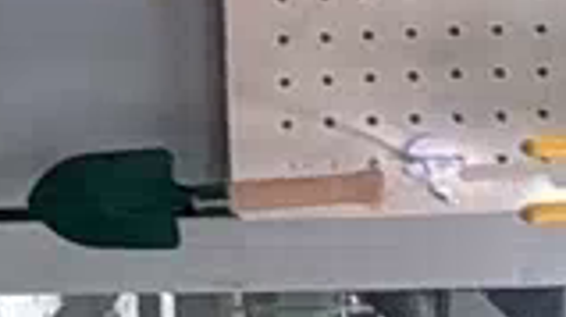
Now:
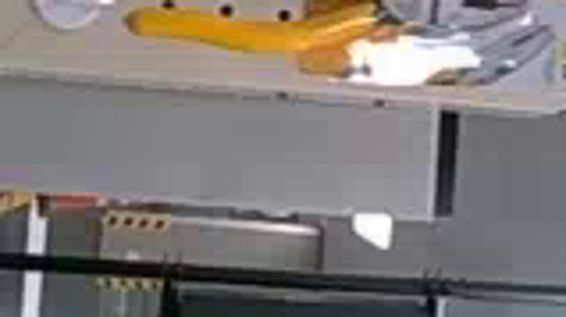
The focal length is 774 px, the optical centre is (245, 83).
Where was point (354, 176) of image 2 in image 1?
out of view
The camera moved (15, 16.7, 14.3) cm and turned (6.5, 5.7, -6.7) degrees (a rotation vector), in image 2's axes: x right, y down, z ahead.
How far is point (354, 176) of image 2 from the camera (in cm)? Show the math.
Match in image 1: out of view, so can't triangulate
Estimated depth: about 41.5 cm
